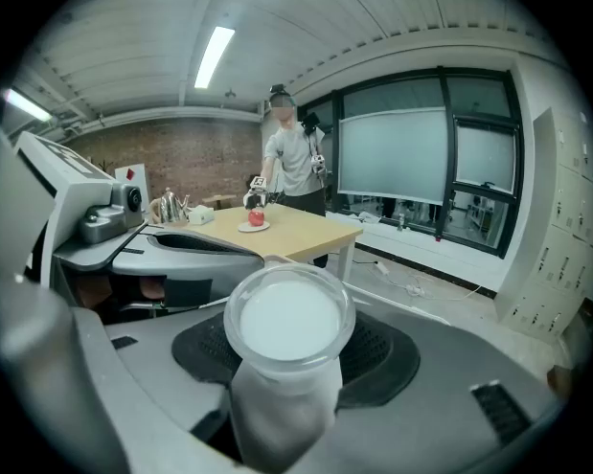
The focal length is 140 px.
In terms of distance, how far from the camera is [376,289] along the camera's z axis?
1.246 metres

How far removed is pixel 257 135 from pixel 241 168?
3.064 feet

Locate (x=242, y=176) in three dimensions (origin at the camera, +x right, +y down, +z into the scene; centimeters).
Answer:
(-129.6, -145.3, 320.4)

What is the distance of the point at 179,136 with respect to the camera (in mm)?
2043

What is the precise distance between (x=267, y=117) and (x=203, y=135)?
5.002ft

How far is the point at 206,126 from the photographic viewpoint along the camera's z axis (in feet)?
7.515

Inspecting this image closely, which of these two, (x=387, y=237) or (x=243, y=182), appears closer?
(x=387, y=237)

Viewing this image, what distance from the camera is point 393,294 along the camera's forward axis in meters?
1.151

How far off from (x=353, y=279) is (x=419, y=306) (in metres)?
0.672

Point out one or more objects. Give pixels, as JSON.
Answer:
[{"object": "cup", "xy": [289, 319]}]

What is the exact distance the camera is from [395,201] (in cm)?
179.2

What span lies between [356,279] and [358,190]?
1448mm

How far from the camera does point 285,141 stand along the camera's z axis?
3.004ft

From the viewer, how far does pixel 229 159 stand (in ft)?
9.403

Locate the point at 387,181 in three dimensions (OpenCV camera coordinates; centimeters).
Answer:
(128.8, -77.5, 176.9)

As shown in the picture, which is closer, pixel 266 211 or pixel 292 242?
pixel 292 242

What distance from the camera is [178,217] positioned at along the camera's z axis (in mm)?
695
